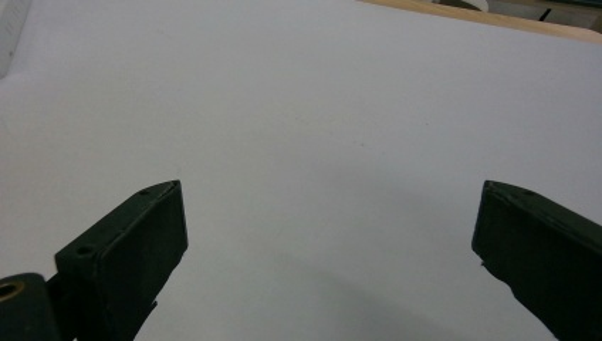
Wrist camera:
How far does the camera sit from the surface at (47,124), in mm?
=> Around 216 millimeters.
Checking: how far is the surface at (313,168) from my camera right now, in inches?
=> Around 7.3 inches.
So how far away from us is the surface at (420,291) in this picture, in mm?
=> Around 136 millimeters.
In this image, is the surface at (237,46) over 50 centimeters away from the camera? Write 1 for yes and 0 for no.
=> 0
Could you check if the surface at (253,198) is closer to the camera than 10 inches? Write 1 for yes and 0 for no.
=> 1
